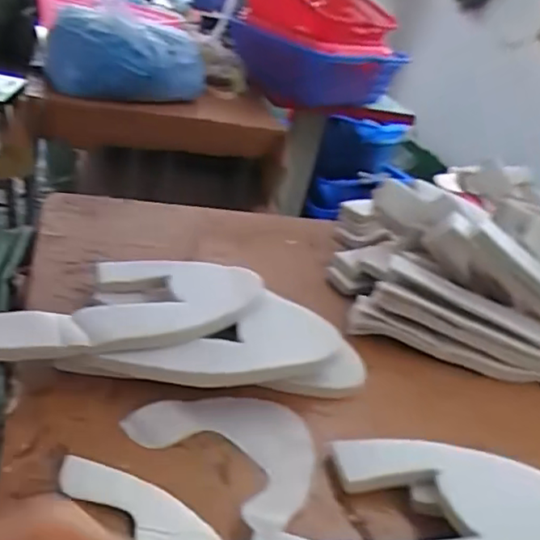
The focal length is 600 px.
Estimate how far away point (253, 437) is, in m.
0.60
